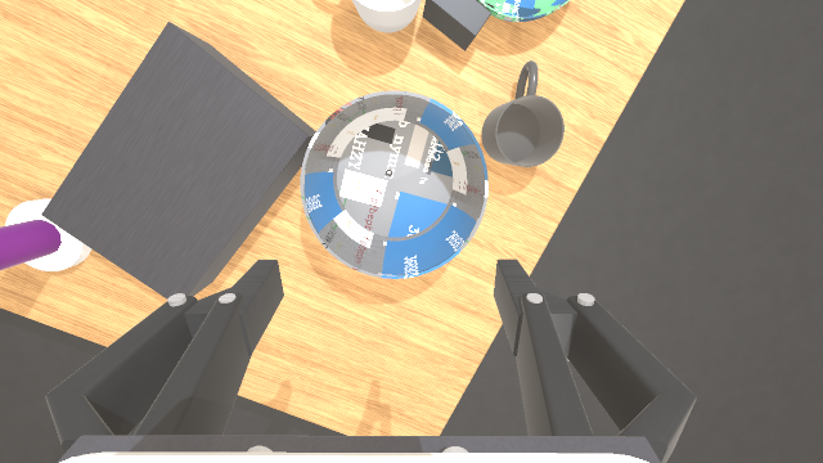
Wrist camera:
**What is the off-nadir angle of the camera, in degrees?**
13°

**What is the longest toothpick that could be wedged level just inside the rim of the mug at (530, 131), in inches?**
2.8 inches

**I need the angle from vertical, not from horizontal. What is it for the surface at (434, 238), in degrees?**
15°

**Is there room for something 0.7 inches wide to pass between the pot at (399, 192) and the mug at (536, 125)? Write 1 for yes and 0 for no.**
1

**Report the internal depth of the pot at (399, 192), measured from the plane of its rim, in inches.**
4.0 inches

